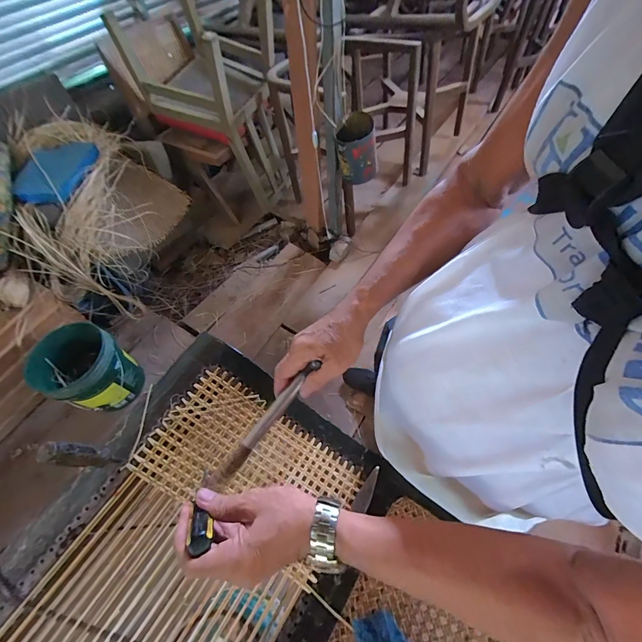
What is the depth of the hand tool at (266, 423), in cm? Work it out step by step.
Opposite edges: (321, 361), (209, 489)
Real size parallel to the image plane ≈ 21.6 cm
Apparent size = √((321 - 209)² + (489 - 361)²) = 170 px
Focal length ≈ 320 px
Distance from the camera = focal length · real size / apparent size = 320 · 21.6 / 170 = 40.7 cm
